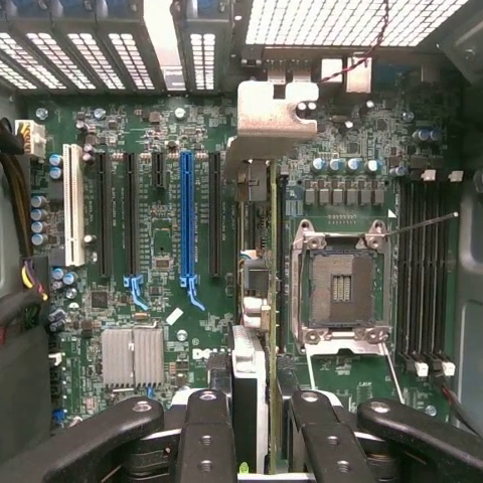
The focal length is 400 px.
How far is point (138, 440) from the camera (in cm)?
9.6
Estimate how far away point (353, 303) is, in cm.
30.0
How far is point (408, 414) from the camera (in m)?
0.100
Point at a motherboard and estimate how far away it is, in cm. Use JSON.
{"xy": [153, 249], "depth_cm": 29.4}
